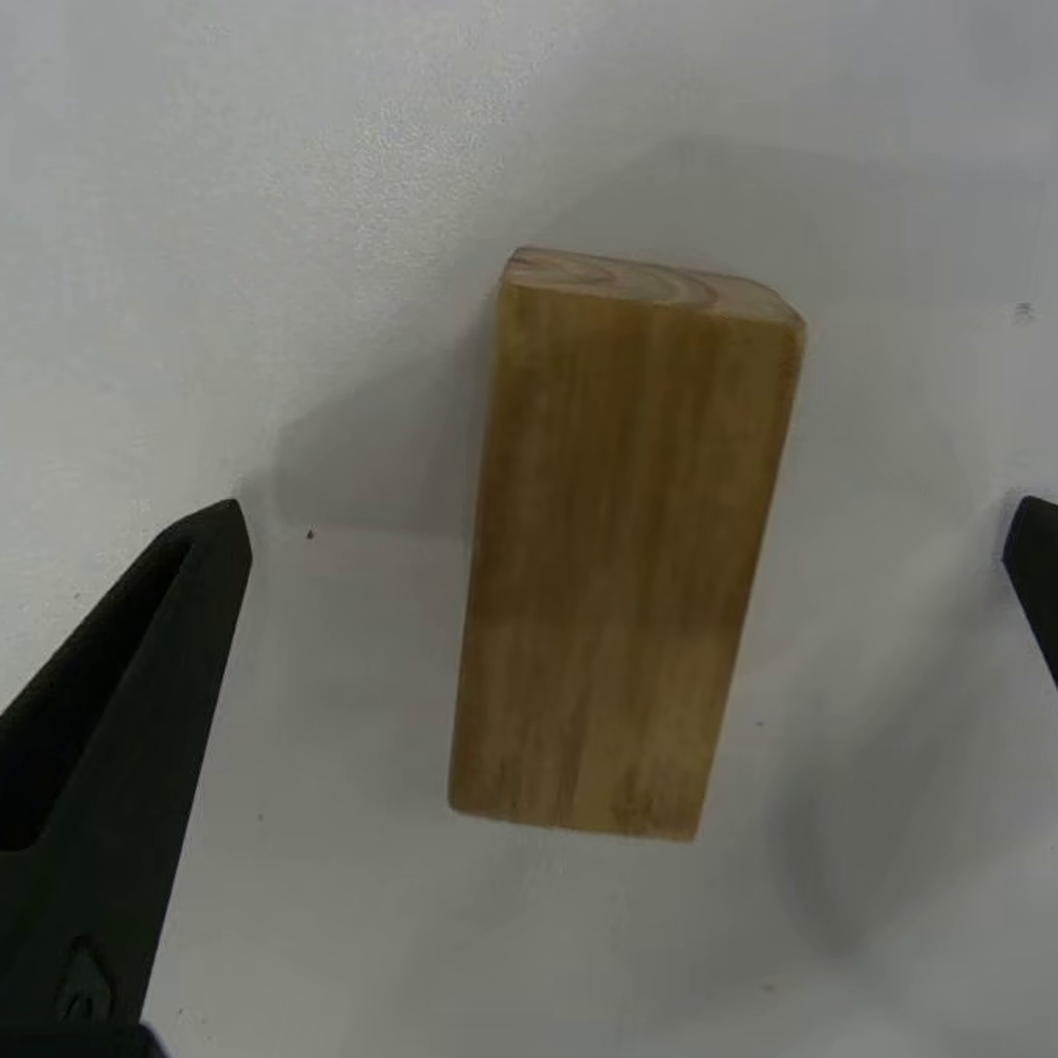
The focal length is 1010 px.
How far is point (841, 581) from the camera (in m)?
0.133
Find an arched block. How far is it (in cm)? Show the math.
Location: (624, 548)
Edge pixels: (475, 527), (756, 568)
Apparent span = sqrt((756 - 475)^2 + (568 - 527)^2) = 284 px
Physical span ≈ 2.9 cm
Depth = focal length * physical span / apparent span = 1010 * 2.9 / 284 = 10.3 cm
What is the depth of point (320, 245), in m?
0.118
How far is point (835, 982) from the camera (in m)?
0.162
